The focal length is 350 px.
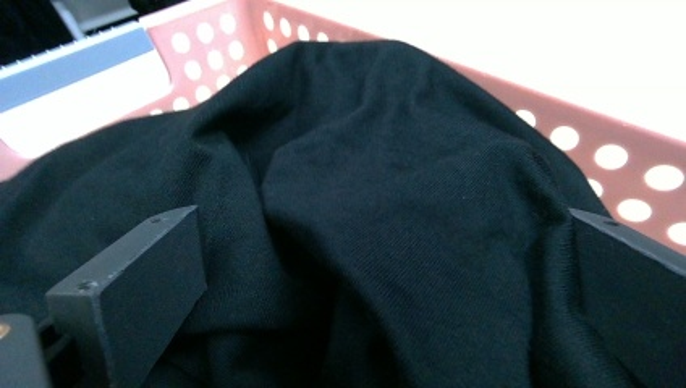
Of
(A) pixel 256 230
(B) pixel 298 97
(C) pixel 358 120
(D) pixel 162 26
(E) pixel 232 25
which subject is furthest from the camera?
(E) pixel 232 25

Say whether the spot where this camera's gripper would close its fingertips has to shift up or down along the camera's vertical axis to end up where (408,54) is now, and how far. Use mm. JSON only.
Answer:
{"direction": "up", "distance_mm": 62}

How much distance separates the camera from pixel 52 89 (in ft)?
0.53

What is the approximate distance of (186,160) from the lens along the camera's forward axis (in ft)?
0.31

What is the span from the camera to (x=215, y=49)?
0.666 ft

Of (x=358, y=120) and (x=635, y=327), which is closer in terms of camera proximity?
(x=635, y=327)

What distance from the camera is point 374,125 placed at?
0.377 ft

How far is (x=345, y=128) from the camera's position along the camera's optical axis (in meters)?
0.11

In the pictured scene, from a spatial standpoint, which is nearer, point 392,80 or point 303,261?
point 303,261

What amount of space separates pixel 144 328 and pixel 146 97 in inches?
6.21

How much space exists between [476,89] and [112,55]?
16.8cm

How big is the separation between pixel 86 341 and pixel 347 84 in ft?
0.40

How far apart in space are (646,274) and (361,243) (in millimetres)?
56

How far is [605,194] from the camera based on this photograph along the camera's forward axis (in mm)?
125

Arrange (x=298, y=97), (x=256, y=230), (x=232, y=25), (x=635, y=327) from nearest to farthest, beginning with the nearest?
(x=635, y=327) < (x=256, y=230) < (x=298, y=97) < (x=232, y=25)

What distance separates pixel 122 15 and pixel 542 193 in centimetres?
205.9

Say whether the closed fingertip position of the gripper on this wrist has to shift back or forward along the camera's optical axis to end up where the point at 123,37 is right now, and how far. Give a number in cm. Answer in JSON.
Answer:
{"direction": "forward", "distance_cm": 5.5}

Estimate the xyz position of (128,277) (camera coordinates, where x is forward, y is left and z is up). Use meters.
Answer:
(0.063, 0.039, -0.015)

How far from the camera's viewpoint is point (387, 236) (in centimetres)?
8.2

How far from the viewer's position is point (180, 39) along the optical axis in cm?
18.5

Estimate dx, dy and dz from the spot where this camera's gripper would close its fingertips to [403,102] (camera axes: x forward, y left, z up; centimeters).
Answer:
(0.9, -1.2, 3.9)

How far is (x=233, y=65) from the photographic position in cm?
21.6

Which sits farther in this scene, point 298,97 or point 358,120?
point 298,97

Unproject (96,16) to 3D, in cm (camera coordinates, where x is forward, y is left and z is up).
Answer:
(156.5, 110.9, 79.8)

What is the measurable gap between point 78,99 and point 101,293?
0.508 ft

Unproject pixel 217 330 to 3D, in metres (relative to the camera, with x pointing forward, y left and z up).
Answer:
(0.082, 0.029, -0.032)

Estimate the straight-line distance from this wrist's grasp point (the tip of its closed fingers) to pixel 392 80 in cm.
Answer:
5.5
